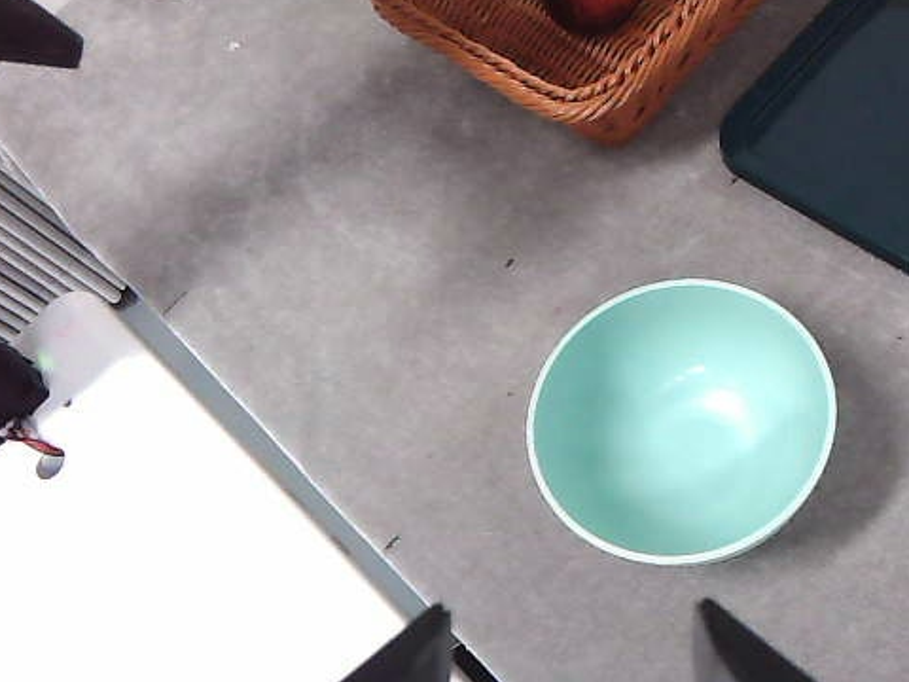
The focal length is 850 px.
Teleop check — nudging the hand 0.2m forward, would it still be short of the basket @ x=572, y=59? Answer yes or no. yes
